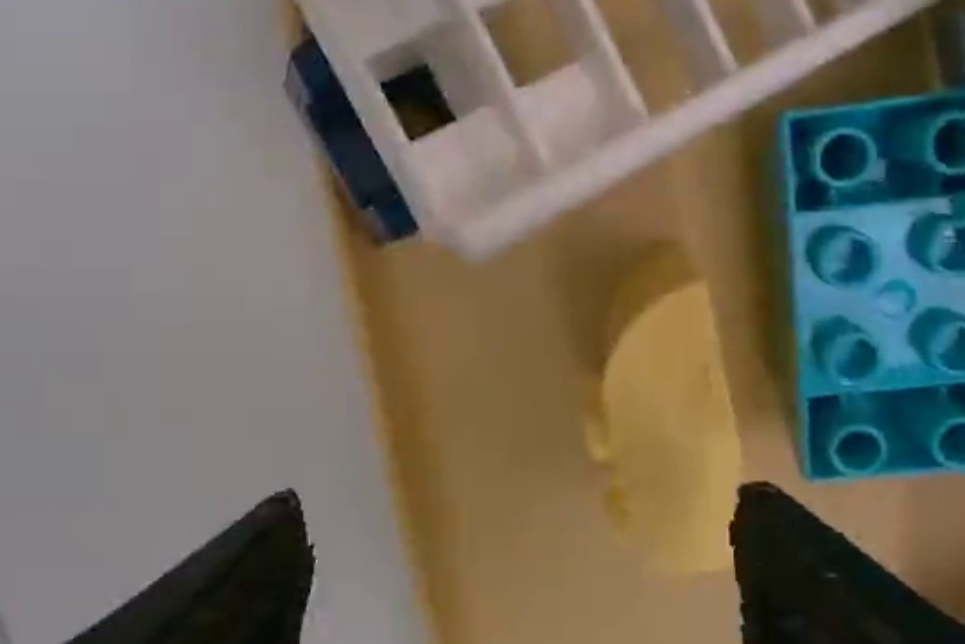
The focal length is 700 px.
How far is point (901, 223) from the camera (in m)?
0.116
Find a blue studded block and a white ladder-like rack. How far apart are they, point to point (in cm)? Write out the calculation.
Blue studded block: pixel (894, 286), depth ≈ 11.9 cm
White ladder-like rack: pixel (583, 108), depth ≈ 9.3 cm
Difference across the image ≈ 6.0 cm
Depth difference = 11.9 - 9.3 = 2.6 cm
Straight-line distance = √(difference across the image² + depth difference²) = √(6.0² + 2.6²) = 6.5 cm
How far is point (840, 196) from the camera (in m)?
0.119
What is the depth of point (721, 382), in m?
0.120
